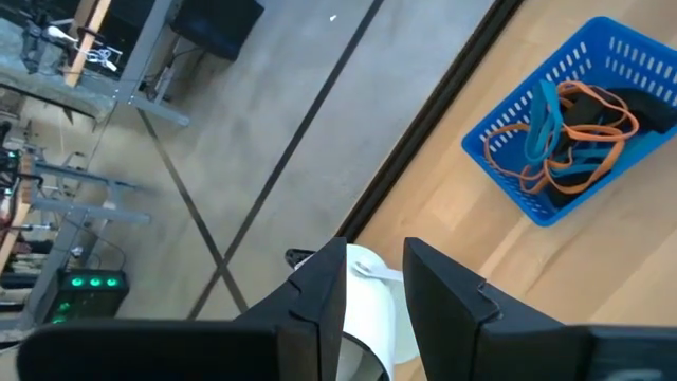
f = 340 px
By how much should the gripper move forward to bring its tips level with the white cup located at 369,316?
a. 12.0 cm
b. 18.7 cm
a
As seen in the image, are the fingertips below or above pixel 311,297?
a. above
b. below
a
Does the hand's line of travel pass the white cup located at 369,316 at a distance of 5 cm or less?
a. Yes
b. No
b
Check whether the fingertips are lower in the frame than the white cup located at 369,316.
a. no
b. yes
a
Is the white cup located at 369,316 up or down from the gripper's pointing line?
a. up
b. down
b
